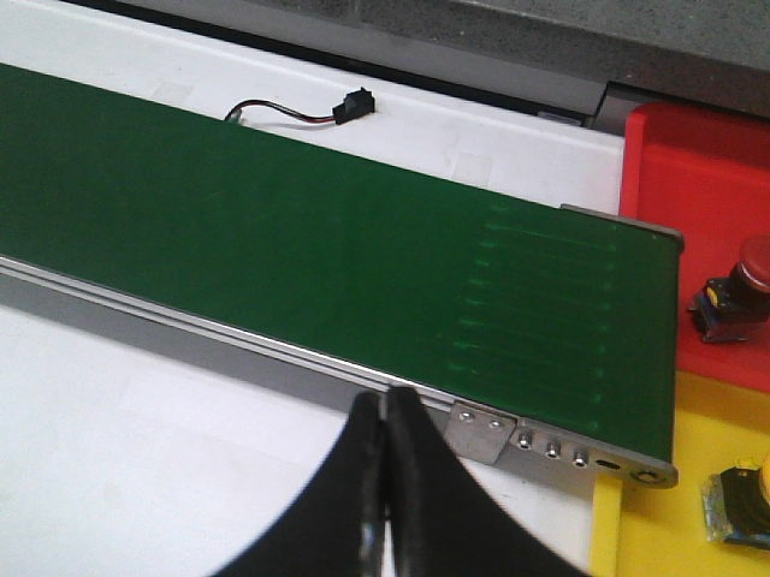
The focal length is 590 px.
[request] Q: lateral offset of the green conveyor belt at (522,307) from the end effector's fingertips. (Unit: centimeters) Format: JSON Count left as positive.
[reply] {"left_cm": -7.7}
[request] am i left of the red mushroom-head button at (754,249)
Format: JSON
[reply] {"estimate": true}
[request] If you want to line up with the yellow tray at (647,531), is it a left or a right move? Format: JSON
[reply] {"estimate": "right"}
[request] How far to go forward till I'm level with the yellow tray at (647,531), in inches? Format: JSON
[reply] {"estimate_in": 6.6}
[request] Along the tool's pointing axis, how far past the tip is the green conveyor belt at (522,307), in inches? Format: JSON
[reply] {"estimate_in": 8.4}
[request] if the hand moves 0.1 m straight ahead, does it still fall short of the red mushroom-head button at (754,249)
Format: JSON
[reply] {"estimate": true}
